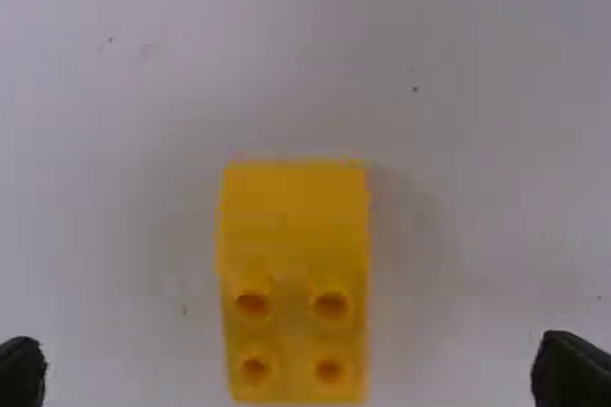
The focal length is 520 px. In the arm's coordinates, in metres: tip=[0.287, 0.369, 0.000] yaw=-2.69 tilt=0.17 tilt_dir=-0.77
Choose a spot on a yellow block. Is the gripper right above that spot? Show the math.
Yellow block: at (294, 280)
Spot straight below the gripper: (295, 340)
Gap right in the picture ≈ 0.000 m
Gap up in the picture ≈ 0.014 m
Picture right, in the arm's axes = (cos(yaw), sin(yaw)) = (cos(-2.69), sin(-2.69)) = (-0.900, -0.436)
Picture up, in the arm's axes = (-sin(yaw), cos(yaw)) = (0.436, -0.900)
Move = gap right × picture right + gap up × picture up = 0.000 × (-0.900, -0.436) + 0.014 × (0.436, -0.900) = (0.006, -0.013) m
New position = tip + move = (0.287, 0.369) + (0.006, -0.013) = (0.293, 0.356) m
Length of the move = √(0.006² + (-0.013)²) = 0.014 m
Lined up (within 0.02 m)? 0.014 < 0.02, so yes
